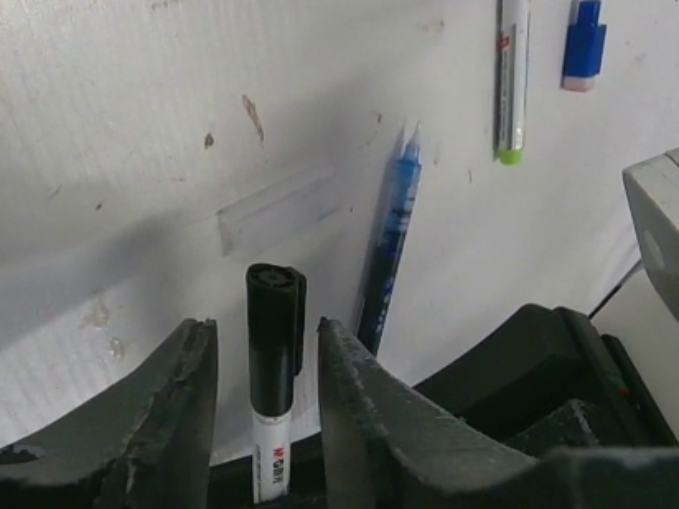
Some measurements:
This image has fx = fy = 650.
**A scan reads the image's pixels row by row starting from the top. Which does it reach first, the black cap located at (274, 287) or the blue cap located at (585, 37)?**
the blue cap

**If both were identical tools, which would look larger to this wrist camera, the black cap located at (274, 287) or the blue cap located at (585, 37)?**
the black cap

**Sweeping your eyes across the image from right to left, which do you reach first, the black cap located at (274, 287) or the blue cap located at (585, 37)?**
the blue cap

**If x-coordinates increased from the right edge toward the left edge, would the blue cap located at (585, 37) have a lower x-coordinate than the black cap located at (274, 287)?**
yes

